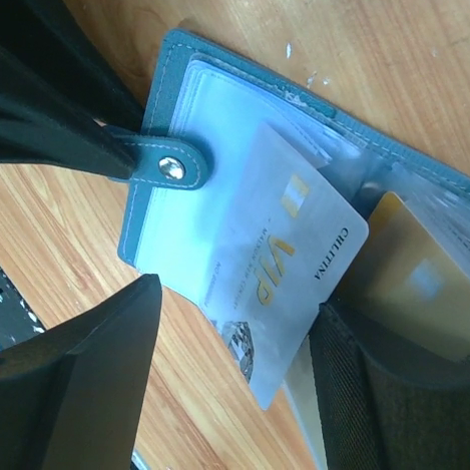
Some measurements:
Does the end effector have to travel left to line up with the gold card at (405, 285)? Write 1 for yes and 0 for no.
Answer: 0
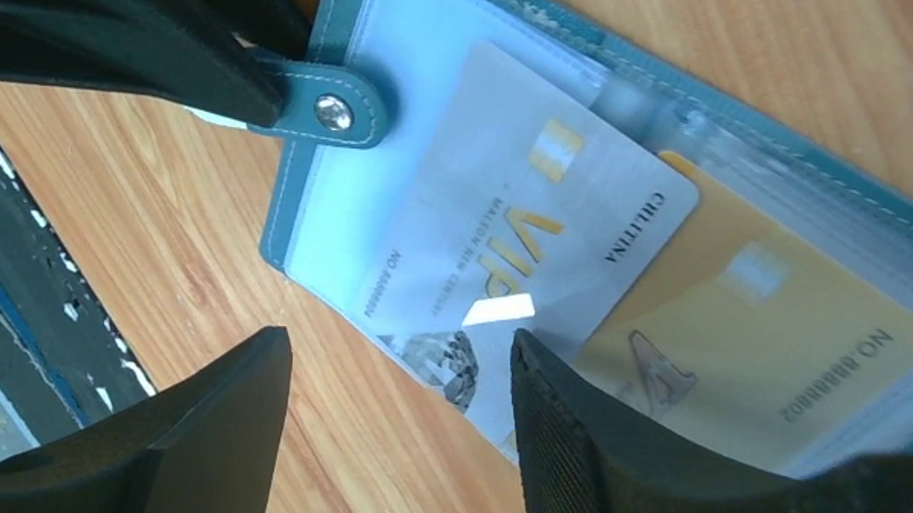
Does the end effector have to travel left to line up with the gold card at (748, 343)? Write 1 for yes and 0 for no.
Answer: 0
